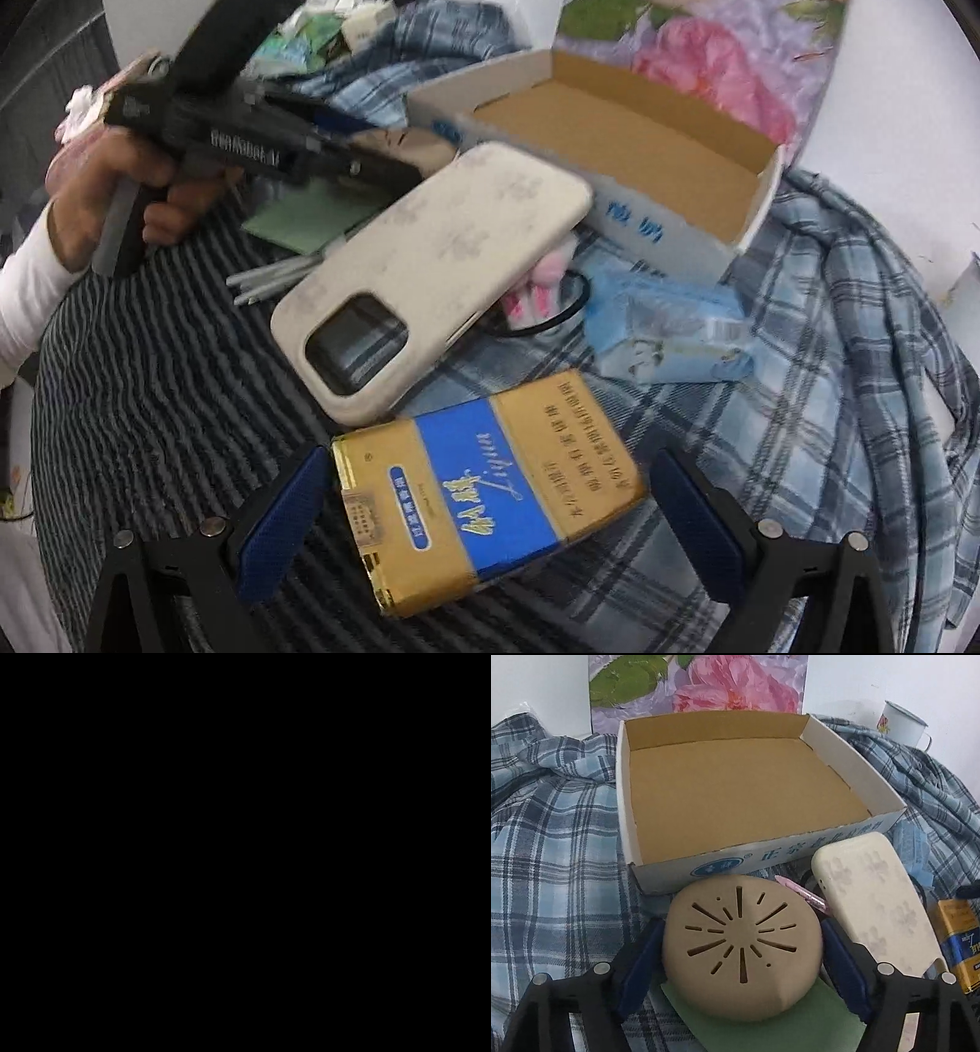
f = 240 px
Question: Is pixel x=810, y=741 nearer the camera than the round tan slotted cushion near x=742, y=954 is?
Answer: No.

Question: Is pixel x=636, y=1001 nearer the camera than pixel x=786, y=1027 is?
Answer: Yes.

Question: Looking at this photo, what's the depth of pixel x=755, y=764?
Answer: 0.240 meters or so.

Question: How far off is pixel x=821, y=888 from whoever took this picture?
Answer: I'd estimate 0.128 meters.

